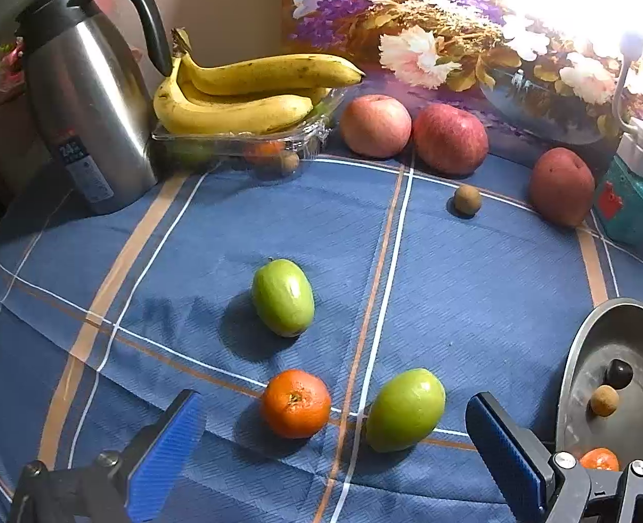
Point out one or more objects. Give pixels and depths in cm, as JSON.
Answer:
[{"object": "small orange tangerine", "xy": [296, 402], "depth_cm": 15.0}, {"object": "blue checked tablecloth", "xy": [481, 298], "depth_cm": 21.1}, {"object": "glossy green oval fruit", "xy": [405, 409], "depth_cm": 14.5}]

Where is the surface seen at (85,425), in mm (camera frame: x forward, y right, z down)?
(163, -183, 117)

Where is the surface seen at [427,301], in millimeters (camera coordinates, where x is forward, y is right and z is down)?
(213, 76, 28)

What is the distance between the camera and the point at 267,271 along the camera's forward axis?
0.195 metres

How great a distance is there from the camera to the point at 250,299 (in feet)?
0.720

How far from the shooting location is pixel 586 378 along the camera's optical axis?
0.167 metres

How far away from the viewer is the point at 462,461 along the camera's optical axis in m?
0.149

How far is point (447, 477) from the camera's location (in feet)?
0.472

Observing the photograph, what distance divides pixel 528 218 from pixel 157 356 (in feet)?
1.132

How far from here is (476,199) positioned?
246 mm

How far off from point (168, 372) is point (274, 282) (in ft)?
0.329

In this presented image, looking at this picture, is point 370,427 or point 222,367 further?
point 222,367

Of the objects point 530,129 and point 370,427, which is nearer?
point 370,427

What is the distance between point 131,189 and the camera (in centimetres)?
28.5

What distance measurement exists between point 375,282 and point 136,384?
0.190 metres

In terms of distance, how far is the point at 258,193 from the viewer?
283mm

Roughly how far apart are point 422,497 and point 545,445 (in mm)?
95

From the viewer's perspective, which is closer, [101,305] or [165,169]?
[101,305]
